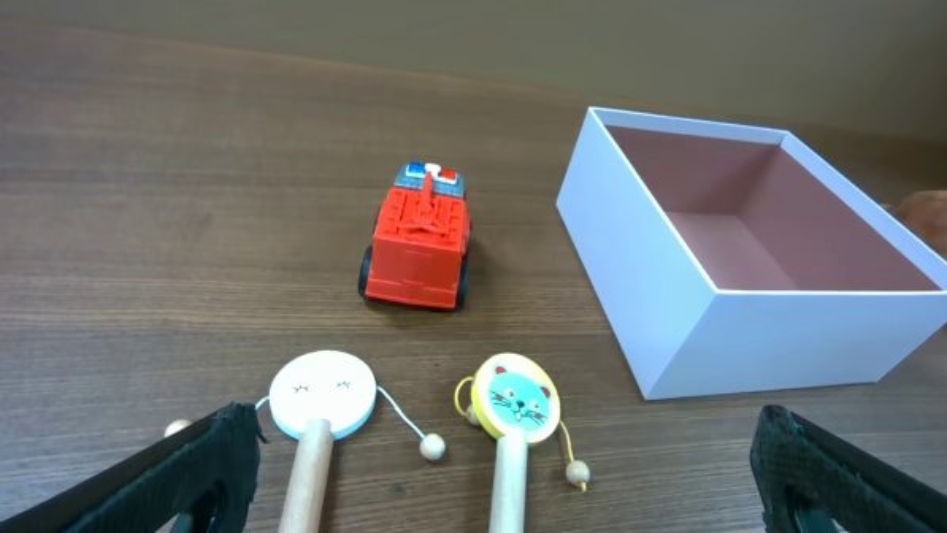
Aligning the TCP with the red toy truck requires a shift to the left.
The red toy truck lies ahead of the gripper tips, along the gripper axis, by 176 mm.
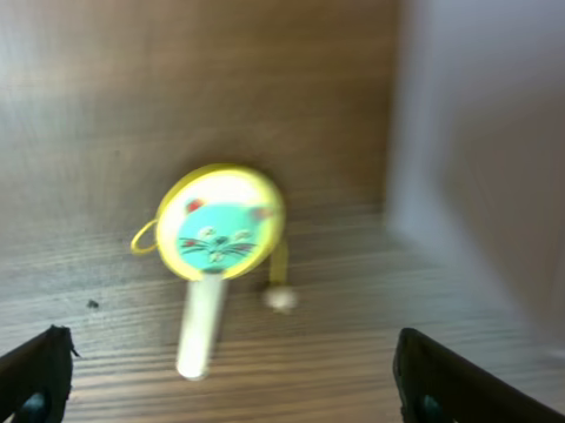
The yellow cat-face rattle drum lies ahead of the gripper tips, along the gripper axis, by 63 mm.
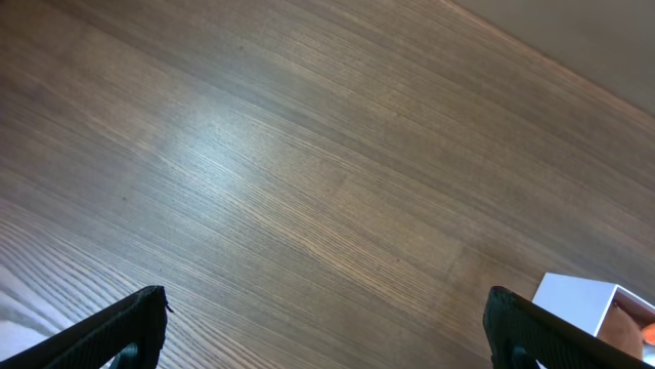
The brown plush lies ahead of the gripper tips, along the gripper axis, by 147 mm.
